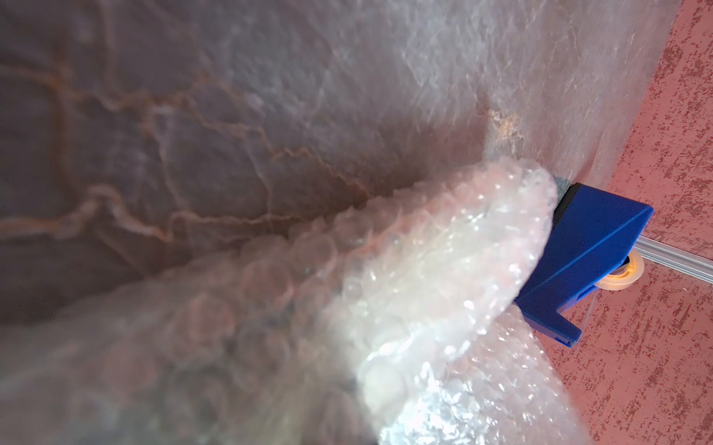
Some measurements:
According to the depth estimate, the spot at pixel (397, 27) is 0.067 m from the camera.
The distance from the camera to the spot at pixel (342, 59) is 0.060 m.
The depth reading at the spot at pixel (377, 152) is 0.080 m.
